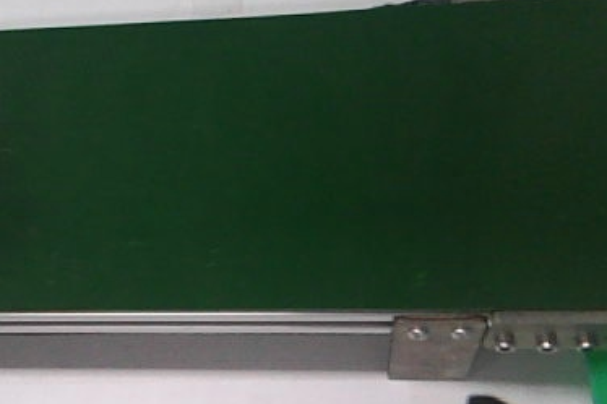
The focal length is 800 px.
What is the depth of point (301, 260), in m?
0.309
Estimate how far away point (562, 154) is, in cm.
31.4
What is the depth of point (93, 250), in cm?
32.4
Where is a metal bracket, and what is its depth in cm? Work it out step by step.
Position in the image: (430, 348)
Endpoints: (391, 347), (479, 347)
Span in the image = 479 − 391 = 88 px
Real span ≈ 3.3 cm
Distance = focal length × real span ÷ span in the image = 800 × 3.3 ÷ 88 = 30.0 cm
